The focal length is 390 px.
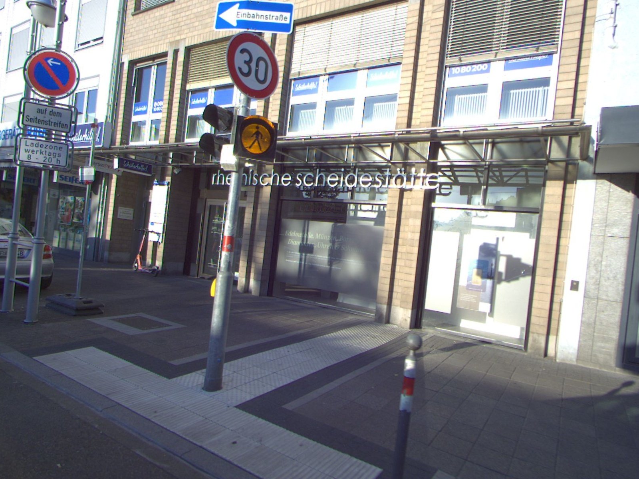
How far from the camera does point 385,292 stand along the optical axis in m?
7.50

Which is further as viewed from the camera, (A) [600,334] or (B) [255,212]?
(B) [255,212]

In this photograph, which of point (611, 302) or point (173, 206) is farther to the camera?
point (173, 206)

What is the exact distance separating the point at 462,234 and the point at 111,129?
11.4 metres

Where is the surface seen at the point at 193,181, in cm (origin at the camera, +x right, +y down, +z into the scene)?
(-371, -167, 1204)

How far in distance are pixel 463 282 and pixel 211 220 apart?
27.5 feet

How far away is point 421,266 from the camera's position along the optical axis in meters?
7.35

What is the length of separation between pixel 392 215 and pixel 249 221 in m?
3.75

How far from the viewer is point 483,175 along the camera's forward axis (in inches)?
319

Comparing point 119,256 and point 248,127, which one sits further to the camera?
point 119,256

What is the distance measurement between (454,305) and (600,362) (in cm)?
306

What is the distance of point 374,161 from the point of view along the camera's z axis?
7.98 meters

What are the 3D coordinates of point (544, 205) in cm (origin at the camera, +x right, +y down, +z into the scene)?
(361, -53, 614)

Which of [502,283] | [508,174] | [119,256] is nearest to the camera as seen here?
[502,283]

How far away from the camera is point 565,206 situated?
599 cm

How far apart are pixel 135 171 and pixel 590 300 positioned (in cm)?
1103

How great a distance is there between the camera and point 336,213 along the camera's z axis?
18.8 meters

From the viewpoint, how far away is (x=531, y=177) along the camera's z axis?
757 centimetres

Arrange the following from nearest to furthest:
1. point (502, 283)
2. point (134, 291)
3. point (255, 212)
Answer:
point (502, 283), point (134, 291), point (255, 212)

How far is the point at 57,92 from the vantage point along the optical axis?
18.4ft

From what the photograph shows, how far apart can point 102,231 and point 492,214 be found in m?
11.8

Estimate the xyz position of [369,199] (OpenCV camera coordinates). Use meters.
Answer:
(1.22, -0.93, 9.58)

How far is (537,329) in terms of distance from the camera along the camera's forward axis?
6.00m
